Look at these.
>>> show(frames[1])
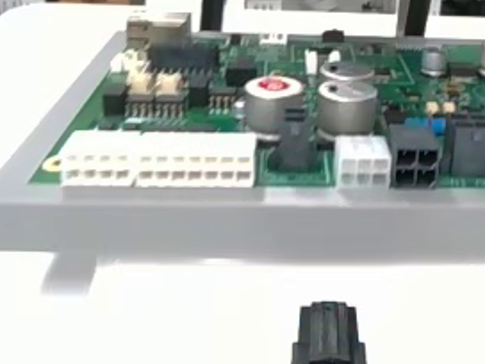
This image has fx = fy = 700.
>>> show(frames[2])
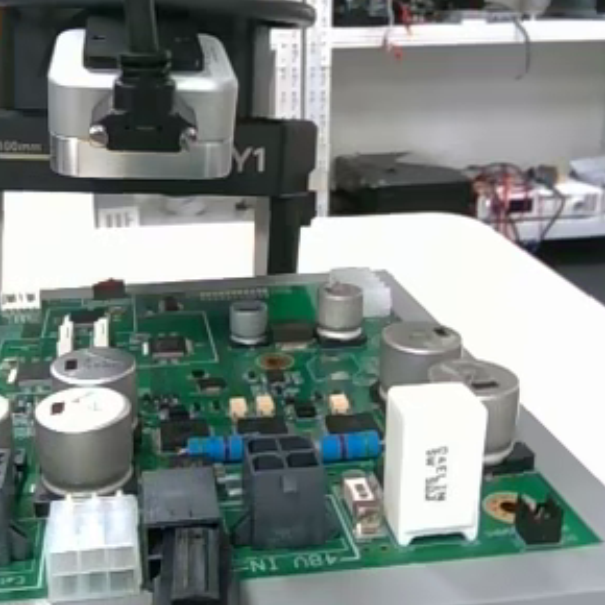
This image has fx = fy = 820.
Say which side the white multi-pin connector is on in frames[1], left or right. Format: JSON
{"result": "right"}
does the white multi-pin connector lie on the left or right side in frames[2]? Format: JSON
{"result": "left"}
